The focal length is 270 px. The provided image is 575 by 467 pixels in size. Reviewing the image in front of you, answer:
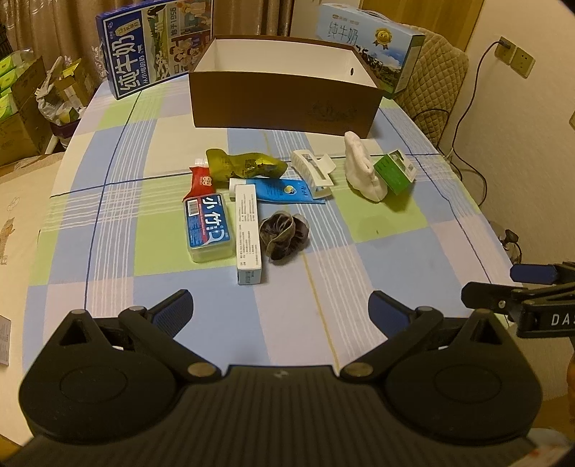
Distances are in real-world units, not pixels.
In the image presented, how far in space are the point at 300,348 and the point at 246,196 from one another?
7.96 inches

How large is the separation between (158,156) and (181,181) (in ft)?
0.269

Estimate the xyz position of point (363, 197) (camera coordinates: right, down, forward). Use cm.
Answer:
(13.4, -5.1, 42.0)

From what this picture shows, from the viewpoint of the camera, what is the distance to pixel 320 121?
1.587 ft

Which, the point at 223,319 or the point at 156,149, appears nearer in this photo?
the point at 223,319

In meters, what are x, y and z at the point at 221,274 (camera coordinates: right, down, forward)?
(-0.074, 0.057, 0.324)

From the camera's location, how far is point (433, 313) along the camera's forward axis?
0.083 m

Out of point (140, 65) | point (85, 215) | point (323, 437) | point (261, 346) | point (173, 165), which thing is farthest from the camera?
point (140, 65)

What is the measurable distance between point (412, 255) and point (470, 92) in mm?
929

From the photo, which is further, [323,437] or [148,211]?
[148,211]

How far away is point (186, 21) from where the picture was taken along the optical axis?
47.1 centimetres

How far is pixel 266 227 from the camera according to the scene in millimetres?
326

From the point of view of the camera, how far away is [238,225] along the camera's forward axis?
0.321 m

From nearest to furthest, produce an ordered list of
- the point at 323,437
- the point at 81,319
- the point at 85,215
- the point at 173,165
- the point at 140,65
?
the point at 323,437, the point at 81,319, the point at 85,215, the point at 173,165, the point at 140,65

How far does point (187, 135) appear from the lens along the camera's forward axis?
0.462m

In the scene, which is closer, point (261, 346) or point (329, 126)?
point (261, 346)

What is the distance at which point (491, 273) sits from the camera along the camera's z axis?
0.361m

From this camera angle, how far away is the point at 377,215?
40.1 centimetres

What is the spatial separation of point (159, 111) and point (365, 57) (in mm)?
531

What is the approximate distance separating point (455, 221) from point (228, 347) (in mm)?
429

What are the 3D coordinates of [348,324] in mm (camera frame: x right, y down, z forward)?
(81, 116, 303)

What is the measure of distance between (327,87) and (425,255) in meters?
0.326

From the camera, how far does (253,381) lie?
0.184 ft
